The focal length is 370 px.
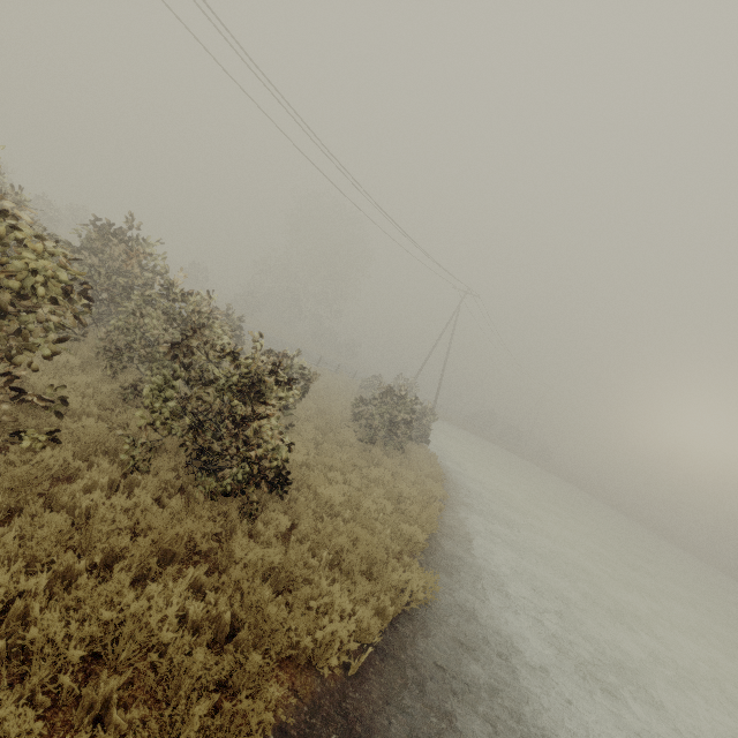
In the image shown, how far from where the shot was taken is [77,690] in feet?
9.75

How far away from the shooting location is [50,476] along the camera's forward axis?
5.48m

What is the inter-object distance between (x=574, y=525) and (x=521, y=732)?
2256cm

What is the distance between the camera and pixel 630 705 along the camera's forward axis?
25.1 ft

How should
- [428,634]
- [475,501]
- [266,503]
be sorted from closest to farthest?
[428,634] < [266,503] < [475,501]

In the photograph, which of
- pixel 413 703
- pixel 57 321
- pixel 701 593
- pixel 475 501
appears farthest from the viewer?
pixel 701 593

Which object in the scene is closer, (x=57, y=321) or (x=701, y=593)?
(x=57, y=321)

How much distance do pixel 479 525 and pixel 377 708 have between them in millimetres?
9895

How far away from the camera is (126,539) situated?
4.68 meters

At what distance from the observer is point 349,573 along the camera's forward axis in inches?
248

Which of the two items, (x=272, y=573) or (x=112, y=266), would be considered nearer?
(x=272, y=573)

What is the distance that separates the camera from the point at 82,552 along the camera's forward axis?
14.6 feet

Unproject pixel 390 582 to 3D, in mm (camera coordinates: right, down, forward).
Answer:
(365, 3657, 6309)

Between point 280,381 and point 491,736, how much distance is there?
5996 millimetres

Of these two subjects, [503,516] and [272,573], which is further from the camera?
[503,516]

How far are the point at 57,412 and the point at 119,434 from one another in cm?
95

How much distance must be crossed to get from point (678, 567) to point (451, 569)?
103 ft
